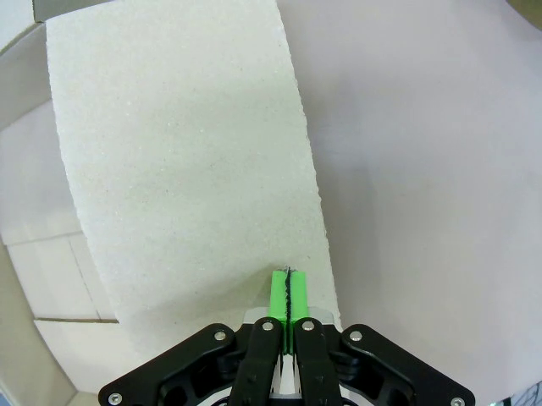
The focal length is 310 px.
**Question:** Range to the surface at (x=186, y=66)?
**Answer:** 0.12 m

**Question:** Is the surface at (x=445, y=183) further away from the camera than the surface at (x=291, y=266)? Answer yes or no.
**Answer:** yes

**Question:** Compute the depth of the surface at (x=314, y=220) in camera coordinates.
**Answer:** 0.14 m

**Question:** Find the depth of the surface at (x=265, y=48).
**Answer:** 0.12 m

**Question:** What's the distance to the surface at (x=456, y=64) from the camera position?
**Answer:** 0.18 m

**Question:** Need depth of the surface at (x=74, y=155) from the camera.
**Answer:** 0.12 m

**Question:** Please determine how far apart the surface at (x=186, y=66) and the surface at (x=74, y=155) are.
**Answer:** 0.07 m

